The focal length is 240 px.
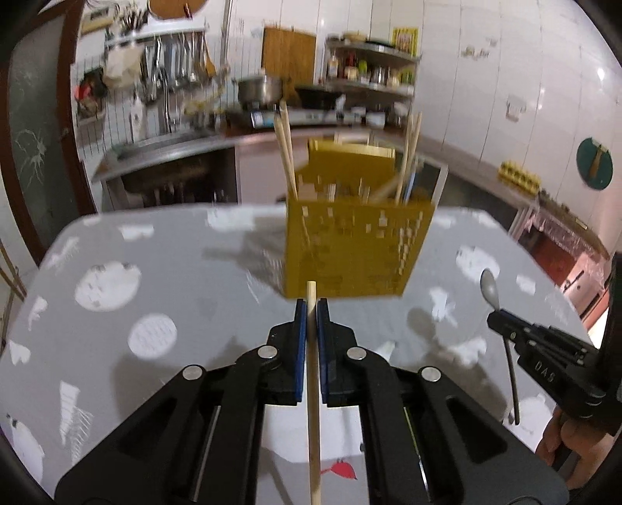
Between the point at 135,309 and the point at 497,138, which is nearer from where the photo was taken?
the point at 135,309

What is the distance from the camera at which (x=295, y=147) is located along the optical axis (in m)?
1.17

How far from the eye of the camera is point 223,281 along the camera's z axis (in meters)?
0.29

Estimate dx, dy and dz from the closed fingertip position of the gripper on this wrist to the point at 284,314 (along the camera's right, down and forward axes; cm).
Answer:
(-2.9, 4.0, 13.1)

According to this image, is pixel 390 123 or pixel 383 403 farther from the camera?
pixel 390 123

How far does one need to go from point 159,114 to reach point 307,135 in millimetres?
874

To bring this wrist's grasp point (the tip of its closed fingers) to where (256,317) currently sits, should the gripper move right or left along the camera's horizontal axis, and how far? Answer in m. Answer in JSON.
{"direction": "left", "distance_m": 0.060}

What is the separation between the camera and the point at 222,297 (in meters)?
0.27

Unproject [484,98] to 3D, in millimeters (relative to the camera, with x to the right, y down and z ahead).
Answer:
(1229, -1054, 1118)

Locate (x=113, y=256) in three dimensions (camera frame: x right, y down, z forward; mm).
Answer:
(-316, 15, 288)

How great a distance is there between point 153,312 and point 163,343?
0.05 meters

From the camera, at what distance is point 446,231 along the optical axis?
0.43 metres

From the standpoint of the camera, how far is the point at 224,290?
0.28 metres

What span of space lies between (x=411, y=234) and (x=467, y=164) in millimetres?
1177

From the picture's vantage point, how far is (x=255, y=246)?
0.35m

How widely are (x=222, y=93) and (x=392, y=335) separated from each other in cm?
153.6

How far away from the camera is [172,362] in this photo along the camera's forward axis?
192 mm

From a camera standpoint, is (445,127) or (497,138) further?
(445,127)

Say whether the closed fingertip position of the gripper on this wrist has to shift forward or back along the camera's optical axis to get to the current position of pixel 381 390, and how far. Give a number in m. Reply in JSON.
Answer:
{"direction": "back", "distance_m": 0.075}

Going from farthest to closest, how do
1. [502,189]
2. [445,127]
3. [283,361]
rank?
[445,127], [502,189], [283,361]

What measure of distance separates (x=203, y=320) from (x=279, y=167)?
107.0 cm

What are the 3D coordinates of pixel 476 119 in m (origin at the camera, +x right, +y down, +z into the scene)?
(1.197, -0.929, 1.244)

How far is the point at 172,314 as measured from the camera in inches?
9.35

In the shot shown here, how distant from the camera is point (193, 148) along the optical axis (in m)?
0.80

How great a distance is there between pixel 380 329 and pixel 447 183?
1.23 meters

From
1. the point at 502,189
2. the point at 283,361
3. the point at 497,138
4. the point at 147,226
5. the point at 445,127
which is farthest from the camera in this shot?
the point at 445,127

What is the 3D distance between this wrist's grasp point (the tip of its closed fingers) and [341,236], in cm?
11.6
